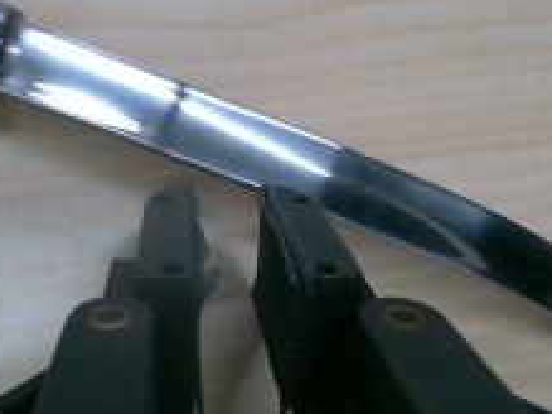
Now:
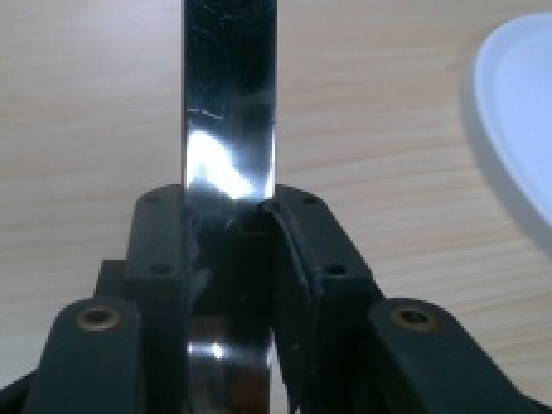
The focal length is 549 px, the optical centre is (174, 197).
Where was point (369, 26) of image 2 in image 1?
out of view
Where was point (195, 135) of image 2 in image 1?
moved
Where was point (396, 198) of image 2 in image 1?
[511, 56]
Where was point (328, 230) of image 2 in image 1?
on the gripper
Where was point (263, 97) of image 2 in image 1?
moved
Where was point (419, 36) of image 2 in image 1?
out of view
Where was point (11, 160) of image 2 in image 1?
out of view
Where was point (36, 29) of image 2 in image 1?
out of view
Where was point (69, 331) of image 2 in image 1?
on the gripper
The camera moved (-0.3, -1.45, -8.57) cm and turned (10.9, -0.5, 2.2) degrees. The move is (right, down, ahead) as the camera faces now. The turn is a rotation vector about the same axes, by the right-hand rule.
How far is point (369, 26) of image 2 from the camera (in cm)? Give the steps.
Same point in image 1: out of view, so can't triangulate
Depth ~ 31.0 cm
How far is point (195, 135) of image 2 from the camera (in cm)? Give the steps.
Same point in image 1: it moved, so can't triangulate
Depth ~ 9.5 cm
